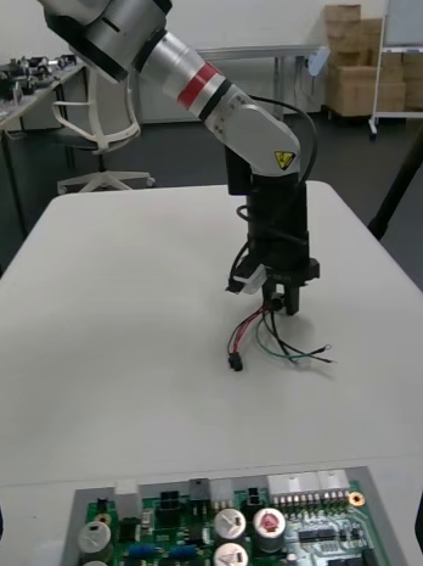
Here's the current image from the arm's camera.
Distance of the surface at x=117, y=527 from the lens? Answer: Seen from the camera, the surface at x=117, y=527 lies at a depth of 0.295 meters.
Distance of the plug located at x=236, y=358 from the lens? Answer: Seen from the camera, the plug located at x=236, y=358 lies at a depth of 0.632 meters.
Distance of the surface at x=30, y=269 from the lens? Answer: Seen from the camera, the surface at x=30, y=269 lies at a depth of 0.886 meters.
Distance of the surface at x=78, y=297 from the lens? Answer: Seen from the camera, the surface at x=78, y=297 lies at a depth of 0.793 meters.
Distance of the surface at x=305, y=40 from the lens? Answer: Seen from the camera, the surface at x=305, y=40 lies at a depth of 4.403 meters.
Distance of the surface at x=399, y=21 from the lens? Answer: Seen from the camera, the surface at x=399, y=21 lies at a depth of 3.944 meters.
